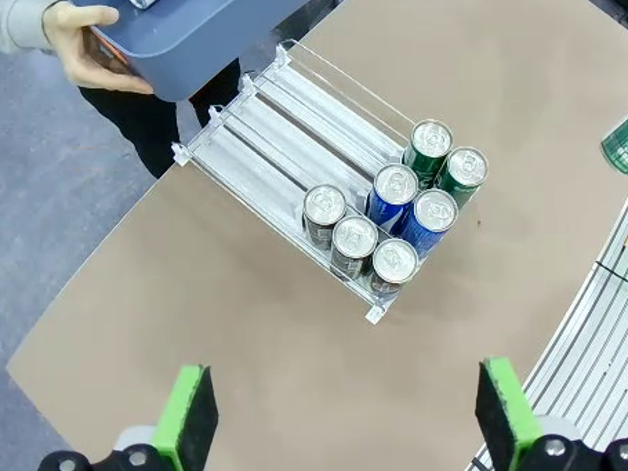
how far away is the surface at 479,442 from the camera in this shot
60.9 cm
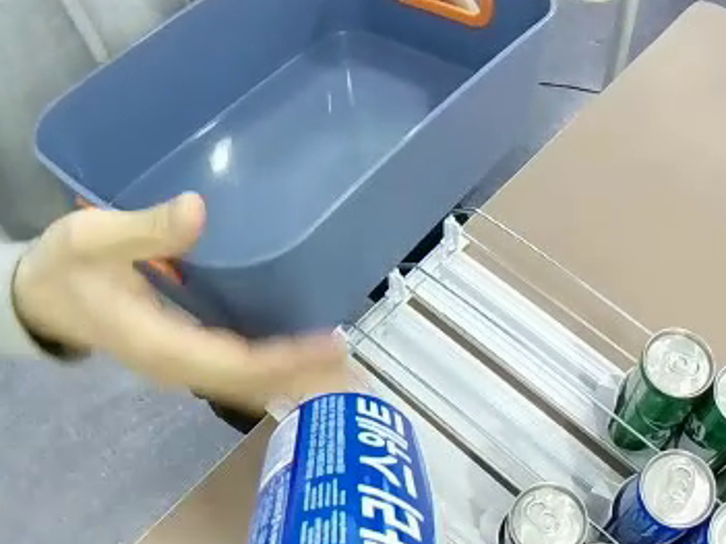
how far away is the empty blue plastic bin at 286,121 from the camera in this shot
55.9 cm
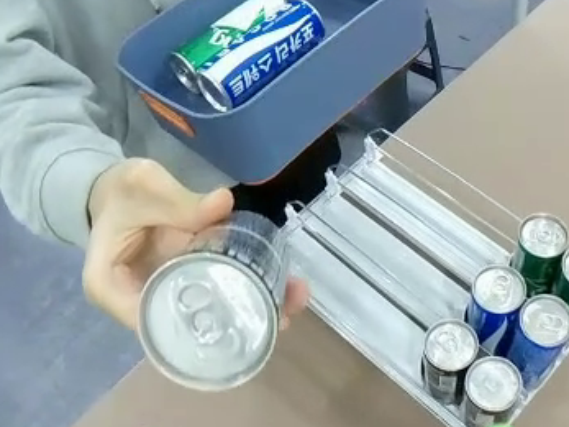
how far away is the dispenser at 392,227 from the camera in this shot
74.6 cm
